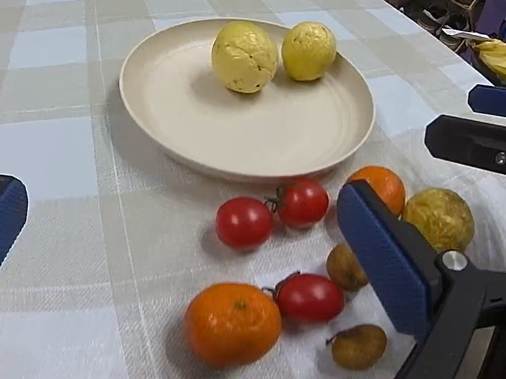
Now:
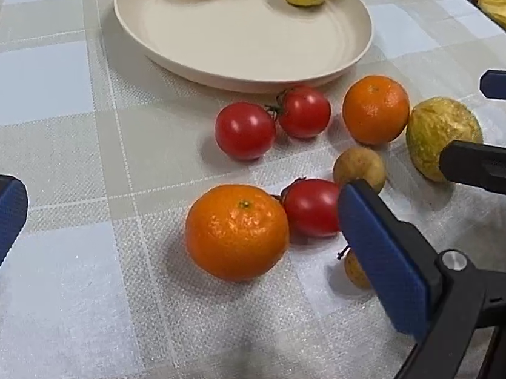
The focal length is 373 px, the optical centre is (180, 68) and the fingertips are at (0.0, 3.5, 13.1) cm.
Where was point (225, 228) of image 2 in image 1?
[222, 326]
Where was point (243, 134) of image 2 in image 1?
[242, 227]
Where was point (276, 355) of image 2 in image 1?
out of view
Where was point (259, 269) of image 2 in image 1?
[252, 356]
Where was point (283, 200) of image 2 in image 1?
[277, 294]
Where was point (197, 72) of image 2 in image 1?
[199, 164]
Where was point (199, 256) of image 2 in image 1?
[198, 346]
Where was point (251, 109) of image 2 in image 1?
[250, 204]
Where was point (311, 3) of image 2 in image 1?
[313, 78]
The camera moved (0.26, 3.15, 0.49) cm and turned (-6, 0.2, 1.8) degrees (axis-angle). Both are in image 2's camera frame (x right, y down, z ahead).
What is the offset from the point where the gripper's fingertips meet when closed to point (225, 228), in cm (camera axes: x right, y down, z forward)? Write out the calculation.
In image 1: (222, 326)
Lens distortion: too large to triangulate
Depth by eye ~ 13.1 cm
Right of the camera ~ 1.7 cm
Down from the camera ~ 6.1 cm
From the fingertips = (right, down, depth) - fingertips = (1.7, 6.1, 13.1) - (0.0, 3.5, 13.1) = (1.7, 2.6, 0.0) cm
If I closed now, would that point be between the fingertips? no
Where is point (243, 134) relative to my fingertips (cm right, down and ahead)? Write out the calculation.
In image 1: (242, 227)
Lens distortion: too large to triangulate
Depth by eye ~ 18.3 cm
Right of the camera = (x - centre x) * depth / focal length = (243 - 180) * 18.3 / 373 = 3.1 cm
Down from the camera = (y - centre y) * depth / focal length = (134 - 68) * 18.3 / 373 = 3.2 cm
From the fingertips = (right, down, depth) - fingertips = (3.1, 3.2, 18.3) - (0.0, 3.5, 13.1) = (3.1, -0.3, 5.2) cm
If I closed now, would that point be between the fingertips? no
